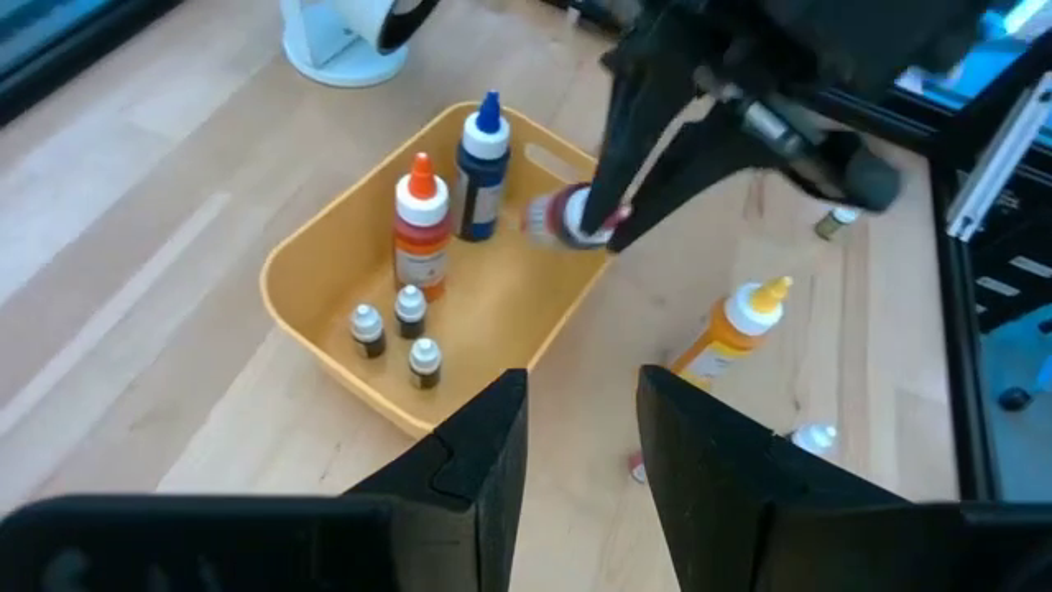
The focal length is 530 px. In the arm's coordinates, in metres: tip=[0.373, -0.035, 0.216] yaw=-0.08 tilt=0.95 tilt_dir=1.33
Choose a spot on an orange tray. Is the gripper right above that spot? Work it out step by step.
Orange tray: pixel (520, 285)
Spot straight below the gripper: (461, 553)
Offset right in the picture ≈ 0.027 m
Offset up in the picture ≈ 0.175 m
Picture right, in the arm's axes = (cos(yaw), sin(yaw)) = (cos(-0.08), sin(-0.08)) = (0.997, -0.080)
Picture up, in the arm's axes = (-sin(yaw), cos(yaw)) = (0.080, 0.997)
Move = offset right × picture right + offset up × picture up = 0.027 × (0.997, -0.080) + 0.175 × (0.080, 0.997) = (0.041, 0.172) m
New position = tip + move = (0.373, -0.035) + (0.041, 0.172) = (0.414, 0.137) m
Distance to move = √(0.041² + 0.172²) = 0.177 m
Lined up (within 0.02 m)? 0.177 ≥ 0.02, so no
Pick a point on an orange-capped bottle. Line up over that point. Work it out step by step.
Orange-capped bottle: pixel (421, 191)
Spot straight below the gripper: (461, 553)
Offset right in the picture ≈ -0.044 m
Offset up in the picture ≈ 0.151 m
Picture right, in the arm's axes = (cos(yaw), sin(yaw)) = (cos(-0.08), sin(-0.08)) = (0.997, -0.080)
Picture up, in the arm's axes = (-sin(yaw), cos(yaw)) = (0.080, 0.997)
Move = offset right × picture right + offset up × picture up = -0.044 × (0.997, -0.080) + 0.151 × (0.080, 0.997) = (-0.032, 0.154) m
New position = tip + move = (0.373, -0.035) + (-0.032, 0.154) = (0.341, 0.119) m
Distance to move = √((-0.032)² + 0.154²) = 0.157 m
Lined up already (within 0.02 m)? 0.157 ≥ 0.02, so no
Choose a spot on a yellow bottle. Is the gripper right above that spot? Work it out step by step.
Yellow bottle: pixel (747, 313)
Spot straight below the gripper: (461, 553)
Offset right in the picture ≈ 0.138 m
Offset up in the picture ≈ 0.112 m
Picture right, in the arm's axes = (cos(yaw), sin(yaw)) = (cos(-0.08), sin(-0.08)) = (0.997, -0.080)
Picture up, in the arm's axes = (-sin(yaw), cos(yaw)) = (0.080, 0.997)
Move = offset right × picture right + offset up × picture up = 0.138 × (0.997, -0.080) + 0.112 × (0.080, 0.997) = (0.147, 0.101) m
New position = tip + move = (0.373, -0.035) + (0.147, 0.101) = (0.520, 0.066) m
Distance to move = √(0.147² + 0.101²) = 0.178 m
Lined up (within 0.02 m)? 0.178 ≥ 0.02, so no
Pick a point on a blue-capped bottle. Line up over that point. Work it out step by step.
Blue-capped bottle: pixel (484, 153)
Spot straight below the gripper: (461, 553)
Offset right in the picture ≈ -0.014 m, after correcting for the viewing angle (in raw pixels, the point is right of the landing spot)
Offset up in the picture ≈ 0.197 m
Picture right, in the arm's axes = (cos(yaw), sin(yaw)) = (cos(-0.08), sin(-0.08)) = (0.997, -0.080)
Picture up, in the arm's axes = (-sin(yaw), cos(yaw)) = (0.080, 0.997)
Move = offset right × picture right + offset up × picture up = -0.014 × (0.997, -0.080) + 0.197 × (0.080, 0.997) = (0.002, 0.198) m
New position = tip + move = (0.373, -0.035) + (0.002, 0.198) = (0.375, 0.163) m
Distance to move = √(0.002² + 0.198²) = 0.198 m
Lined up already (within 0.02 m)? 0.198 ≥ 0.02, so no
